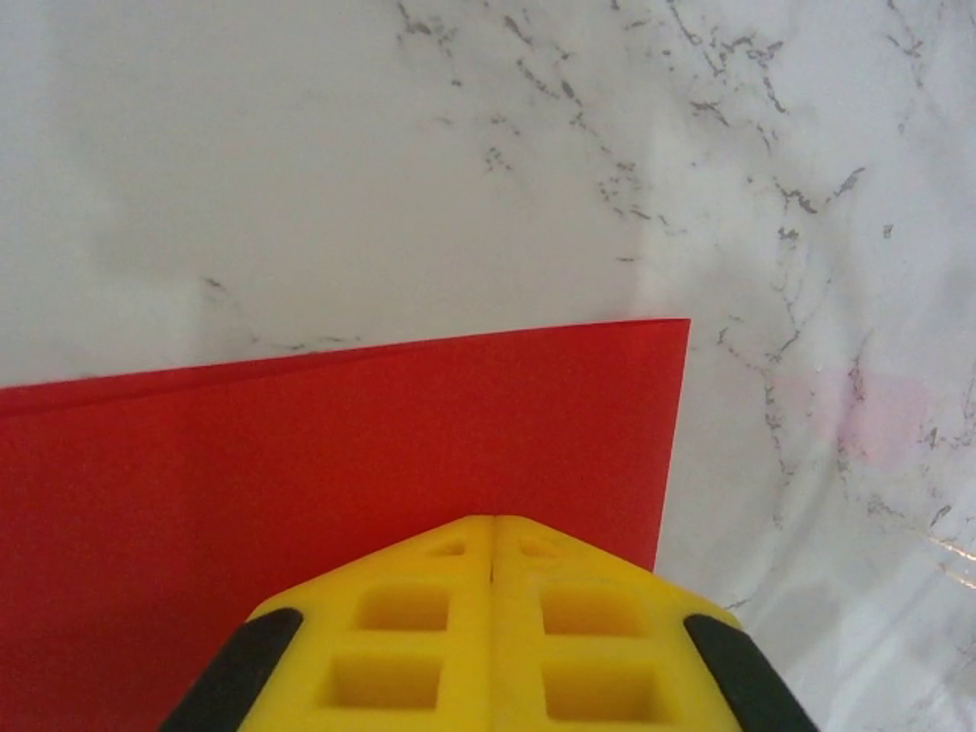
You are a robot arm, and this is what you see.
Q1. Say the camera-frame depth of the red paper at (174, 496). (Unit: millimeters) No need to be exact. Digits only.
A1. 66

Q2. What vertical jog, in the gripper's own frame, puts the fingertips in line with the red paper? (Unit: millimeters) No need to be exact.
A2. 28 up

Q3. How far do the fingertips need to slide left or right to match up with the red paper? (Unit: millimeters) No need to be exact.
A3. 35 left

